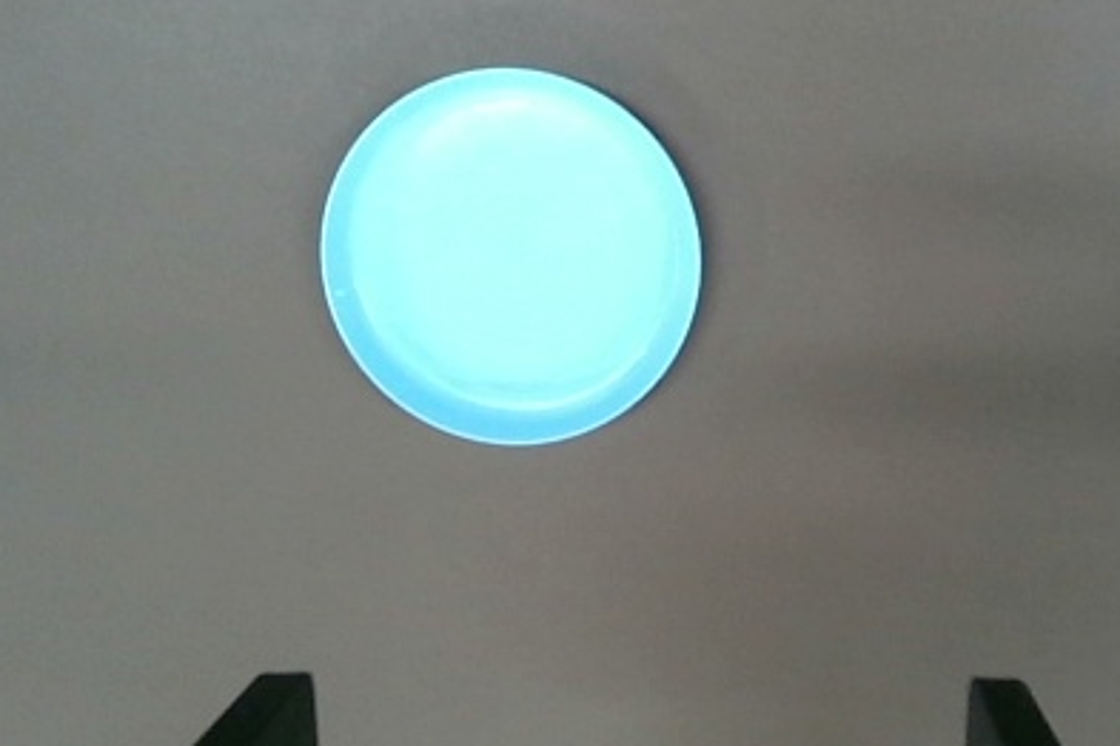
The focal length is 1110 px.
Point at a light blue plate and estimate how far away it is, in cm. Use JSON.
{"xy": [508, 223], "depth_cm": 54.9}
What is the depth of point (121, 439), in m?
0.581
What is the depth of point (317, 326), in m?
0.567
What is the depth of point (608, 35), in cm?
53.4
